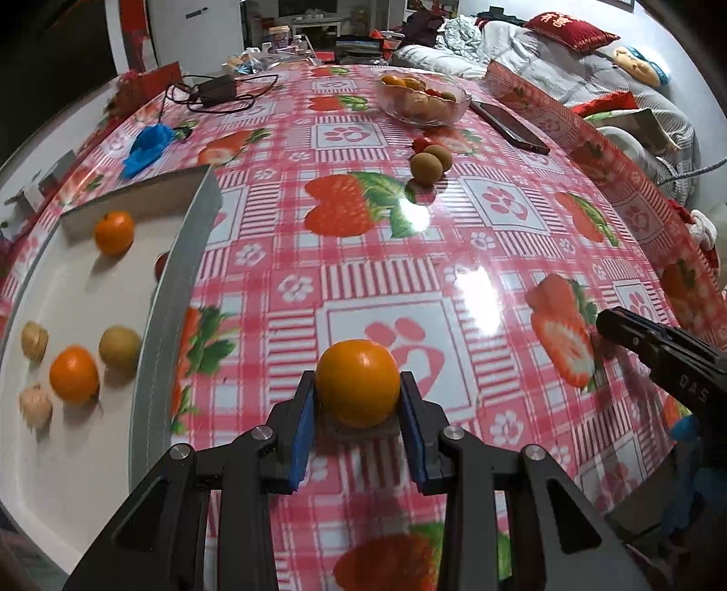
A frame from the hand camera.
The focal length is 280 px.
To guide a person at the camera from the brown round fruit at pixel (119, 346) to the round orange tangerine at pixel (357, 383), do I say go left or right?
right
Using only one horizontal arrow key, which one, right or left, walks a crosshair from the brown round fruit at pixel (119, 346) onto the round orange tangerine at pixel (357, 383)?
right
